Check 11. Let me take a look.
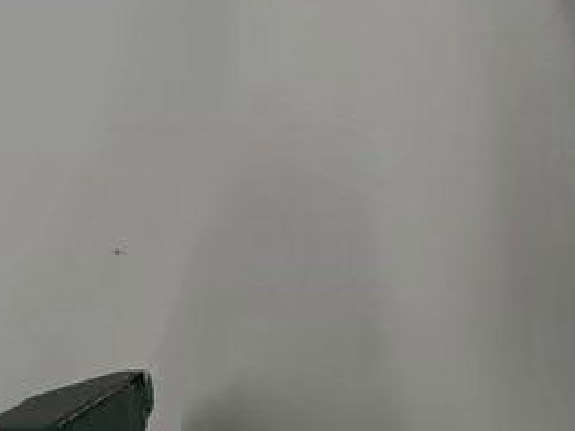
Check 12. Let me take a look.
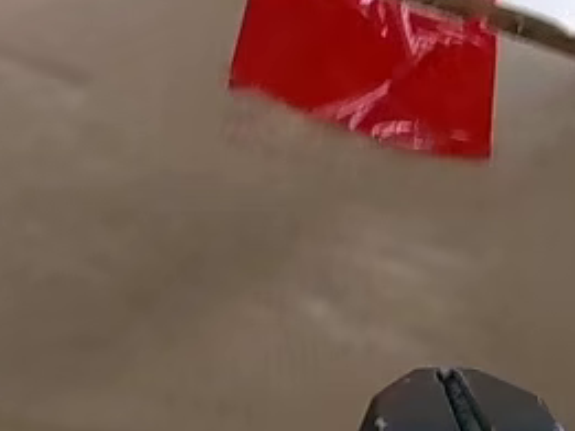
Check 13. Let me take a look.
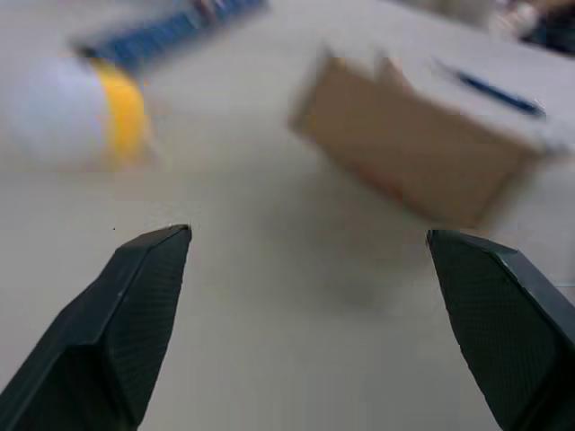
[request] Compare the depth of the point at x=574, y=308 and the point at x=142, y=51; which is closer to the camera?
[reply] point at x=574, y=308
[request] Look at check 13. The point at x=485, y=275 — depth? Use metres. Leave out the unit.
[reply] 0.075
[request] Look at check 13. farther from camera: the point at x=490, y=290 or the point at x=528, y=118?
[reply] point at x=528, y=118
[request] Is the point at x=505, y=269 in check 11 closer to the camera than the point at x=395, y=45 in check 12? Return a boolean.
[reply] true
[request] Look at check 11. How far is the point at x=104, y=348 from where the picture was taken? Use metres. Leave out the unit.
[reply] 0.118
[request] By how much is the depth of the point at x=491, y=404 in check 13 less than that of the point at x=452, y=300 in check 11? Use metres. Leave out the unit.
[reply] 0.037
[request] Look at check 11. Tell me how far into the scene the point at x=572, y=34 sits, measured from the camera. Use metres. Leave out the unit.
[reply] 0.117
